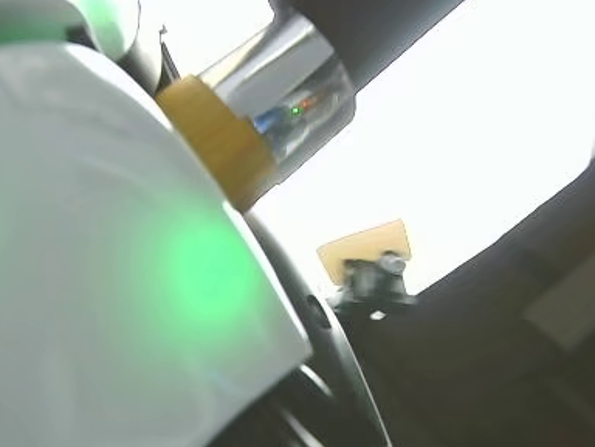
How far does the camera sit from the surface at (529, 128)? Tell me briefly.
56.6 centimeters.
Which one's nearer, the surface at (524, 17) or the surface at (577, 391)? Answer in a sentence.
It's the surface at (524, 17).
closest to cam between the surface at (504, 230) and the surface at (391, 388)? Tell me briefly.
The surface at (504, 230), I think.
